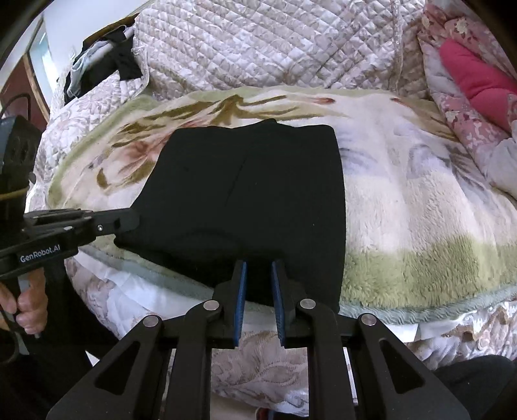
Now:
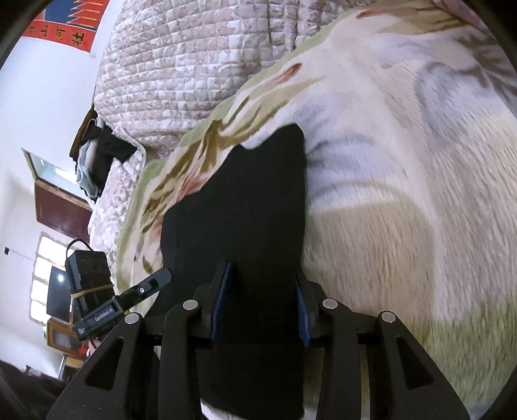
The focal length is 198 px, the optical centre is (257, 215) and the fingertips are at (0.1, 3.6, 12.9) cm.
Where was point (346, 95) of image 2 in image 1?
[365, 135]
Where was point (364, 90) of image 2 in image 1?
[375, 139]
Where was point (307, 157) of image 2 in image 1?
[339, 150]
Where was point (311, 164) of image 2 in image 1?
[340, 155]
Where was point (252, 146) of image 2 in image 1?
[292, 125]
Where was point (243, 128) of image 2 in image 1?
[271, 112]
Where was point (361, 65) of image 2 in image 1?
[380, 126]
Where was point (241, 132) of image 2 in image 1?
[268, 114]
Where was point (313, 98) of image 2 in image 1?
[342, 124]
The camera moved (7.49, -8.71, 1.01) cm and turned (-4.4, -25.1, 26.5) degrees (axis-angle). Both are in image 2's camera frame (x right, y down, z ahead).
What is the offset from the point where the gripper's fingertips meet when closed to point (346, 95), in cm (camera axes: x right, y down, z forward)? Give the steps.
Same point in image 1: (365, 135)
Lens distortion: too large to triangulate
Depth: about 12.1 cm
Right of the camera: about 6.9 cm
Down from the camera: about -9.2 cm
From the fingertips = (right, down, depth) - fingertips = (6.9, -9.2, 12.1) - (0.1, 3.6, 12.9) = (6.8, -12.8, -0.8) cm
Between the fingers? no
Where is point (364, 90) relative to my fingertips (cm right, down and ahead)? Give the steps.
Same point in image 1: (375, 139)
Lens distortion: too large to triangulate
Depth: about 10.9 cm
Right of the camera: about 7.9 cm
Down from the camera: about -9.2 cm
From the fingertips = (right, down, depth) - fingertips = (7.9, -9.2, 10.9) - (0.1, 3.6, 12.9) = (7.8, -12.8, -2.0) cm
Between the fingers? no
